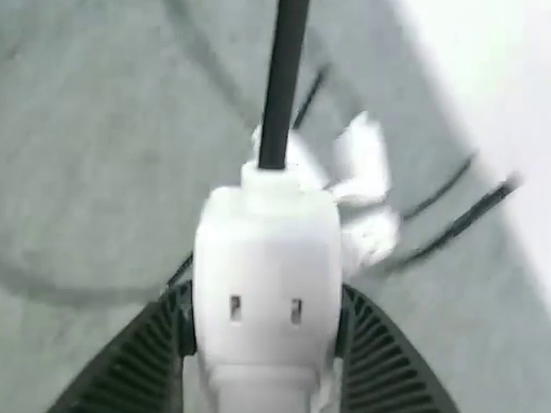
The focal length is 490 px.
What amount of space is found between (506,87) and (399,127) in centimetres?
8.3

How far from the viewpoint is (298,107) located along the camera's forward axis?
33.1 cm

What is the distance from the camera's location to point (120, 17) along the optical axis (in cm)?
28.4

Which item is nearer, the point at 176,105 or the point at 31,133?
the point at 31,133

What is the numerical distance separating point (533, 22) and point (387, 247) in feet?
0.584

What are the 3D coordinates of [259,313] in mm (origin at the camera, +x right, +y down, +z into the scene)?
(-4, 24, 109)

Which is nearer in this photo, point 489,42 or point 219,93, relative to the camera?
point 219,93

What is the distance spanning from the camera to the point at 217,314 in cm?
10.9

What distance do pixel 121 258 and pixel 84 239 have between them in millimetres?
21

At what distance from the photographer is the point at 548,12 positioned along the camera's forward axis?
0.311 metres

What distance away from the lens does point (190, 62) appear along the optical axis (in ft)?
0.985

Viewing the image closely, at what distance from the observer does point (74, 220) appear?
265mm

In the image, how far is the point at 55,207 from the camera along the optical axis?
0.857ft

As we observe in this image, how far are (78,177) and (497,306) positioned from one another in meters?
0.337

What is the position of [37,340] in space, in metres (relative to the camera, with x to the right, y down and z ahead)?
(-0.122, 0.069, 0.253)

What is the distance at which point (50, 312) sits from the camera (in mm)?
256

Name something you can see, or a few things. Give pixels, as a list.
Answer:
- socket cable (287, 54)

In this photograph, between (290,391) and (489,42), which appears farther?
(489,42)
